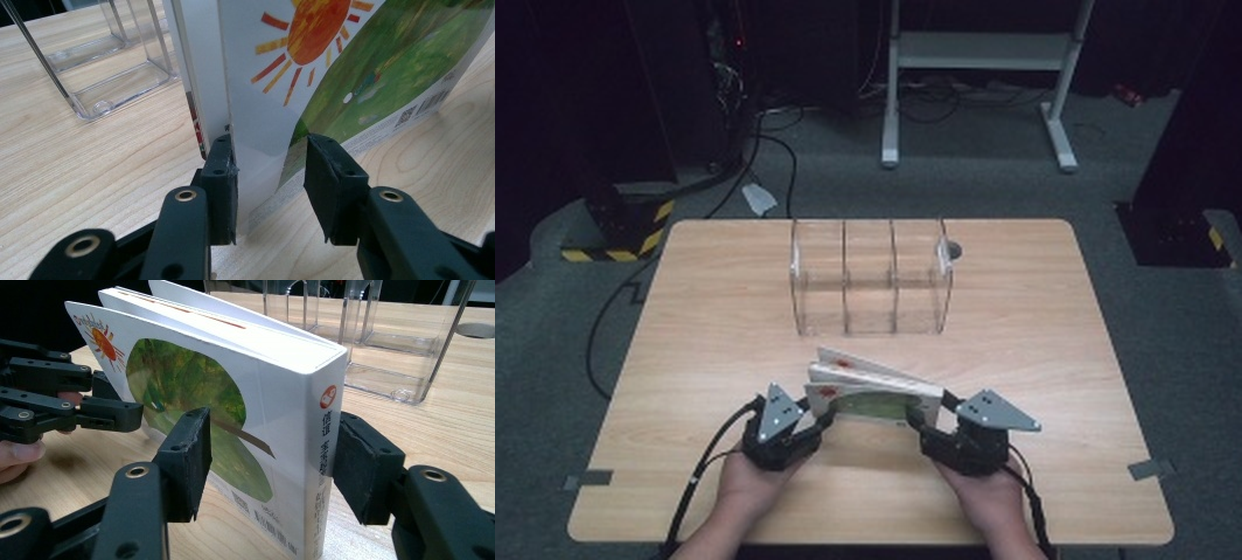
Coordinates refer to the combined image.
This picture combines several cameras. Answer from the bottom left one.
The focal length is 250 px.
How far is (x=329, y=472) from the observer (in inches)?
3.68

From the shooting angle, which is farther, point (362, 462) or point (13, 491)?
point (13, 491)

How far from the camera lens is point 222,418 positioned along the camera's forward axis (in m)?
0.101

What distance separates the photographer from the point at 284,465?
0.087 meters

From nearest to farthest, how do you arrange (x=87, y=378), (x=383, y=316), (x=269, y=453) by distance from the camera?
(x=269, y=453) < (x=87, y=378) < (x=383, y=316)

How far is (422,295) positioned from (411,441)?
1822 mm

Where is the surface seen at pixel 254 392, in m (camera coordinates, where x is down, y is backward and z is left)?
(-0.009, -0.079, -0.002)

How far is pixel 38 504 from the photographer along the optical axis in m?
0.197

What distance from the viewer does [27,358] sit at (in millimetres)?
196

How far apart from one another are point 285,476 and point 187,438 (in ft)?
0.122

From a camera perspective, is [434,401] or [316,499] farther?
[434,401]

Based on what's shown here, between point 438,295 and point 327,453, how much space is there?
191.1 cm

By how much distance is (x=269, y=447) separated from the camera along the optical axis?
88mm

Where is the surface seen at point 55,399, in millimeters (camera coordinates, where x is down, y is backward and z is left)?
(-14, -164, 125)

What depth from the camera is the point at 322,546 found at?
5.27 inches

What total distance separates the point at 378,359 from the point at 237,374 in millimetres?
270

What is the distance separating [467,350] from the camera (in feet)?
0.932
